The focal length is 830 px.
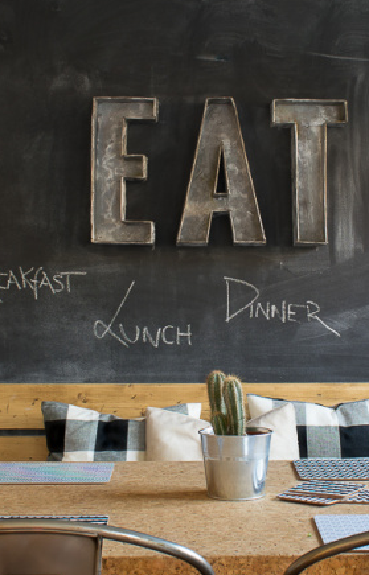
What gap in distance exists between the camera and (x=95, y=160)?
2.90 m

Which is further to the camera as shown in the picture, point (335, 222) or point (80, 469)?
point (335, 222)

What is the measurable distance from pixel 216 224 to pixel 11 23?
1021 mm

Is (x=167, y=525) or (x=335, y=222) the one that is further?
(x=335, y=222)

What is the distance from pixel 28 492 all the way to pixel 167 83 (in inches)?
68.8

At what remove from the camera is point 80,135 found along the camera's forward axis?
9.67ft

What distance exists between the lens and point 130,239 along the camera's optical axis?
289 cm

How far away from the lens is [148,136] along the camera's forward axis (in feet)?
9.67

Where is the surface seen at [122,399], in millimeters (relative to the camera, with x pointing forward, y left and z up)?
(2903, 215, -390)

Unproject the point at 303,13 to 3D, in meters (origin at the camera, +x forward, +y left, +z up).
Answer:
(2.96, -0.43, 0.99)

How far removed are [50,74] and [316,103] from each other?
946 mm

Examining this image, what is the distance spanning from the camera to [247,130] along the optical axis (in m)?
2.95

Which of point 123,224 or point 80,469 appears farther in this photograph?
point 123,224

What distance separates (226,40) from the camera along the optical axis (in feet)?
9.70

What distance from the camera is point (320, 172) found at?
114 inches

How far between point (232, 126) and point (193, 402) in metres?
0.98

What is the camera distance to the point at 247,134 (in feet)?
9.67

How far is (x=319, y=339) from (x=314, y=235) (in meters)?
0.37

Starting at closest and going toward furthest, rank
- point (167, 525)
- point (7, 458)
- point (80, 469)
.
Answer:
1. point (167, 525)
2. point (80, 469)
3. point (7, 458)

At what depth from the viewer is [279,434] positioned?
258cm

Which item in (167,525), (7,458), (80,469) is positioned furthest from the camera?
(7,458)

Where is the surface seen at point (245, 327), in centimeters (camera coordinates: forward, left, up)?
(294, -22, -14)

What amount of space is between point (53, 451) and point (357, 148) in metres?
1.48
